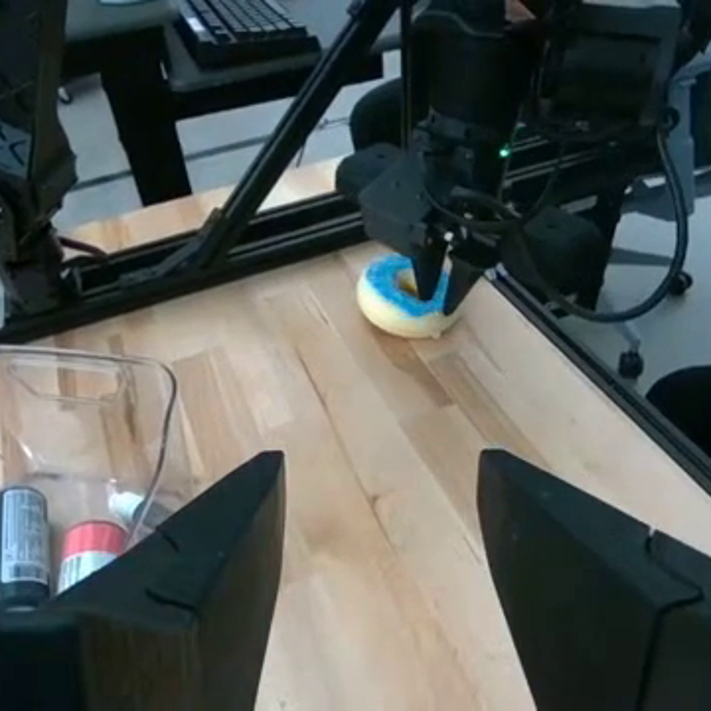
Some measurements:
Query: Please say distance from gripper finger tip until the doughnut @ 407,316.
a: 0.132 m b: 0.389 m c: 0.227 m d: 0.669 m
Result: b
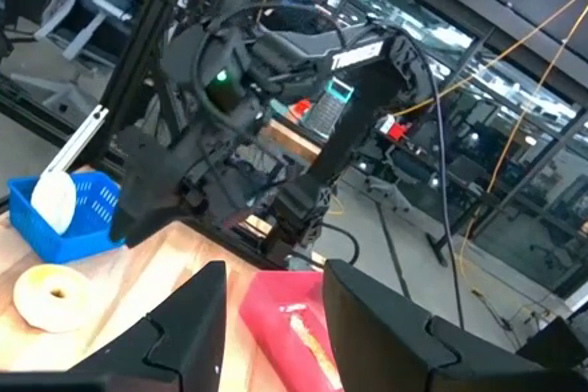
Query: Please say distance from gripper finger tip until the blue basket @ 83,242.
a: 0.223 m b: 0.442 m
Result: b
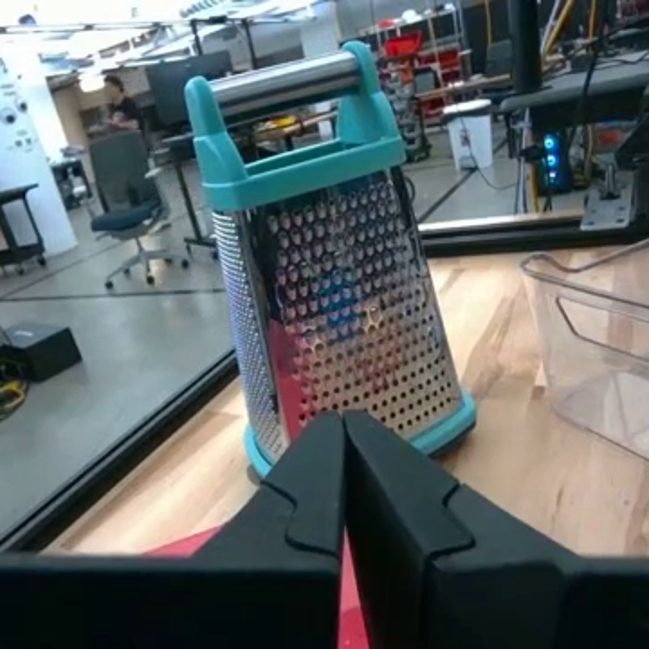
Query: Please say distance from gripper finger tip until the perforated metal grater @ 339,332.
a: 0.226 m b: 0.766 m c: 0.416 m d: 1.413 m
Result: a
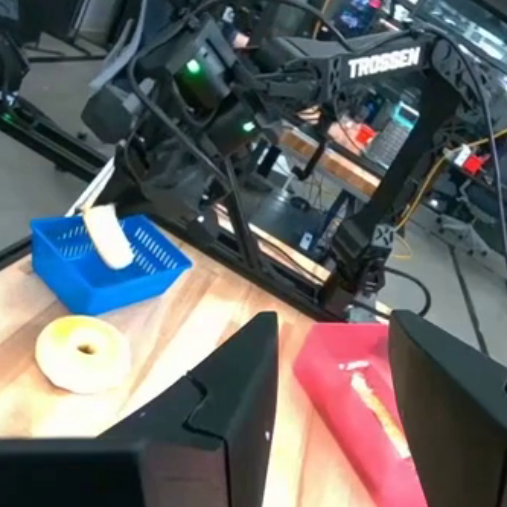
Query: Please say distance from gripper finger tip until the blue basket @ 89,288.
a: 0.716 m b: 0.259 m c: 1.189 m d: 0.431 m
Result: d
